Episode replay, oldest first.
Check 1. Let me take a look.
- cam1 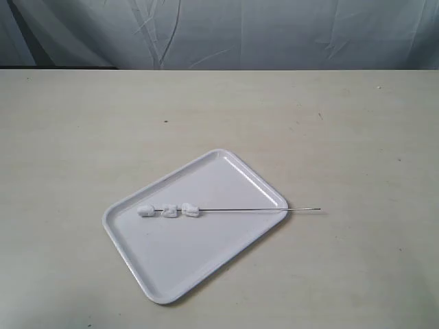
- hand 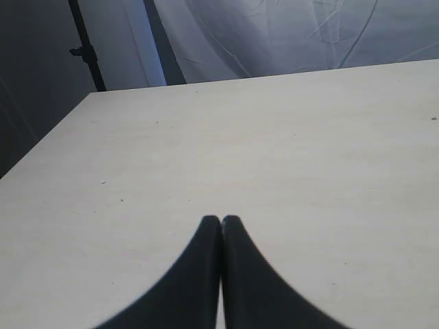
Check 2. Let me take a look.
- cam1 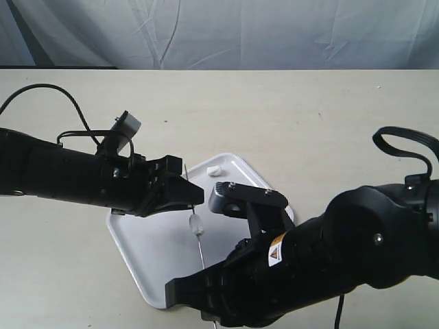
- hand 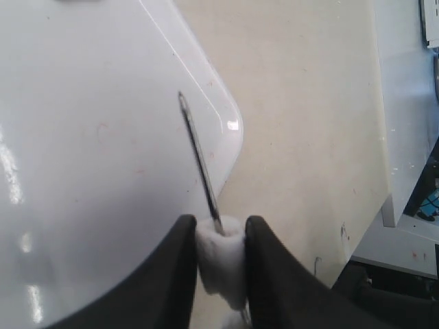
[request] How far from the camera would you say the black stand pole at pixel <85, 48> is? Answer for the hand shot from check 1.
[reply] ~79.6 centimeters
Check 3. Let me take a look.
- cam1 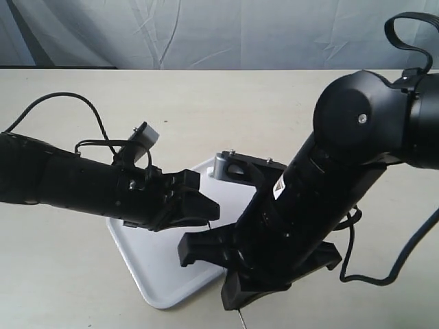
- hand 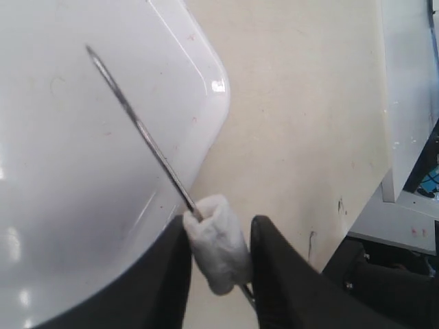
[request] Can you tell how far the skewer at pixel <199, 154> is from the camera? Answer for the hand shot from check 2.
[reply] ~24.9 centimeters
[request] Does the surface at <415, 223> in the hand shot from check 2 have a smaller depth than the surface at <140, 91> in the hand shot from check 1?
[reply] nope
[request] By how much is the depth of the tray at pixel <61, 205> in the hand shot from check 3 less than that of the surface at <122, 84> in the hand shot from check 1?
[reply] 86.4 centimeters
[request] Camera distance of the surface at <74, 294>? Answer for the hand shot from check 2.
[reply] ~16.6 centimeters
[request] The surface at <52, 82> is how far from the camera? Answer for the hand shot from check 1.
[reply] ~117.5 centimeters
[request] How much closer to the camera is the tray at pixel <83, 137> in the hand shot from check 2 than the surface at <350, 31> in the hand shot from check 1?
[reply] 57.0 centimeters
